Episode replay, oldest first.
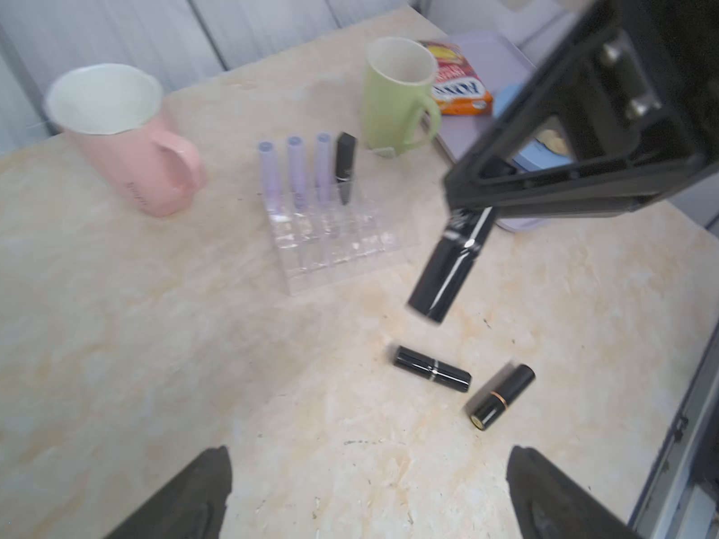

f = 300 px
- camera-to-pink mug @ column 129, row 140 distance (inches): 10
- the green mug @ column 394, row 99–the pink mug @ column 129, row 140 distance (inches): 10
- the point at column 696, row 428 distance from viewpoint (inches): 12
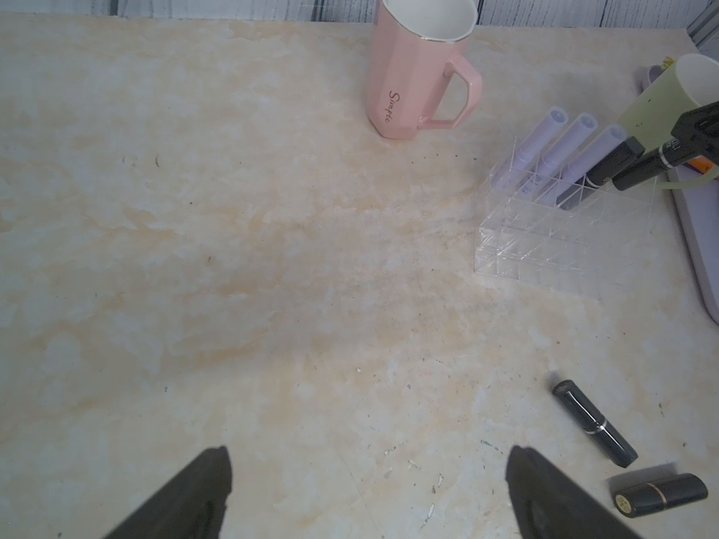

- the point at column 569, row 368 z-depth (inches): 11
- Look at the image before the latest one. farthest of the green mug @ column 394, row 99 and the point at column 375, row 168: point at column 375, row 168
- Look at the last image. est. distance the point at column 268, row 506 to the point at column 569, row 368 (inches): 11
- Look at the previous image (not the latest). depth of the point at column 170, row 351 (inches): 11
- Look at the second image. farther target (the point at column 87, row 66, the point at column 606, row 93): point at column 606, row 93
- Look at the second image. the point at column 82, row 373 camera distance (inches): 8
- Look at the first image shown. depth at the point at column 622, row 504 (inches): 11
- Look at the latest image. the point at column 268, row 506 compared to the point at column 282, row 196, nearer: point at column 268, row 506
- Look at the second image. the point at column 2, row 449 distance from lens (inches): 8
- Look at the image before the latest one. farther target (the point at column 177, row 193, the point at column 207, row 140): point at column 207, row 140
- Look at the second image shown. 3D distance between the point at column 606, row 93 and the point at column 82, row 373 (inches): 26
